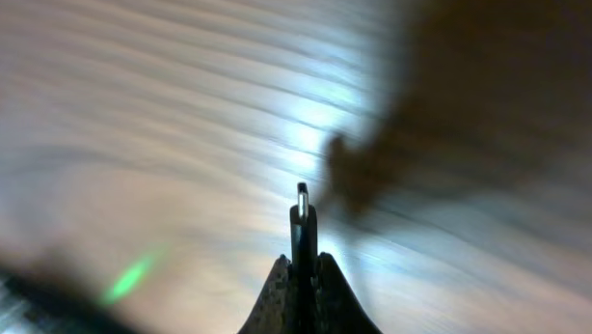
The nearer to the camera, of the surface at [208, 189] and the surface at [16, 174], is the surface at [208, 189].
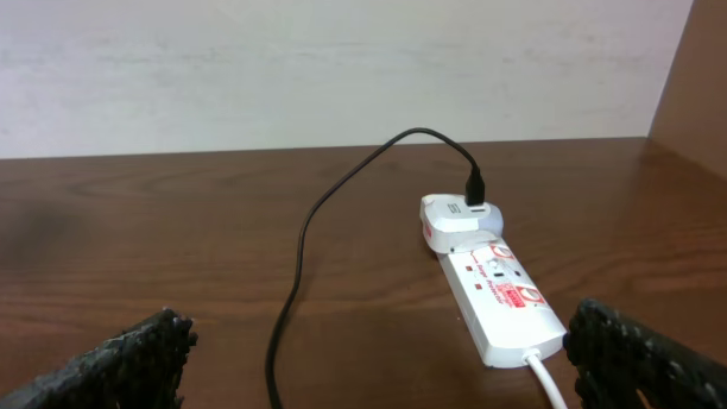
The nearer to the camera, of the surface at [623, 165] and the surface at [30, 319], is the surface at [30, 319].
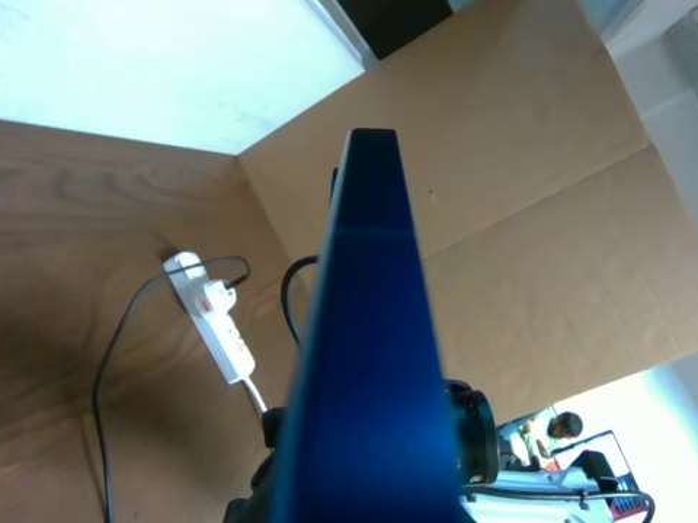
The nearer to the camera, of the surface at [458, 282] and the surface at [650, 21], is the surface at [458, 282].
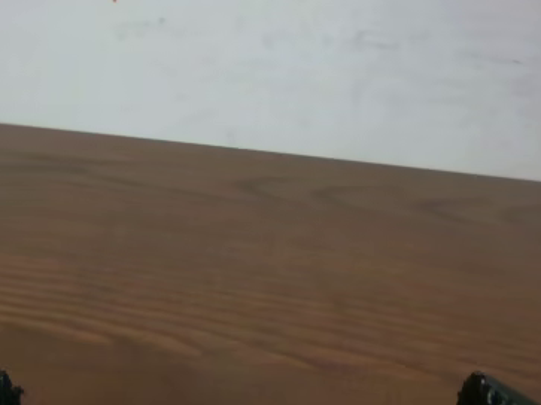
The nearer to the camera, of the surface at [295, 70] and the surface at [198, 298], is the surface at [198, 298].
